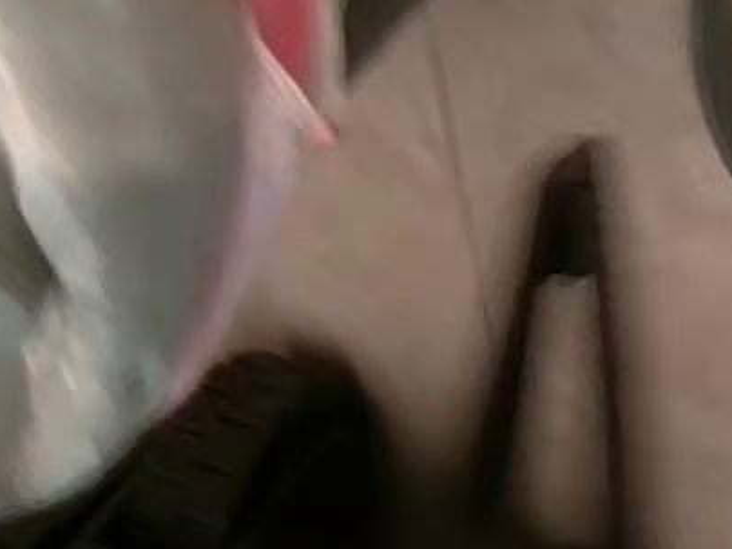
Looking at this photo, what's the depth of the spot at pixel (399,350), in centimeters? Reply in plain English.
The spot at pixel (399,350) has a depth from the camera of 62.7 cm.
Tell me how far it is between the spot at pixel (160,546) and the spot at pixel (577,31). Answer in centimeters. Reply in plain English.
A string stretched from the spot at pixel (160,546) to the spot at pixel (577,31) would measure 31.0 cm.
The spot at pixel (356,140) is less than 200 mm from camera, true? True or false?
false
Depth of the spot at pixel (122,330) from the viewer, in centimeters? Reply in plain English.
From the lens, the spot at pixel (122,330) is about 19.8 cm away.
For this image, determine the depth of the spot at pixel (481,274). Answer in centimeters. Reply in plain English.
The depth of the spot at pixel (481,274) is 55.6 cm.
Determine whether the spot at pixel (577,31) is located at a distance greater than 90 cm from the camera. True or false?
false
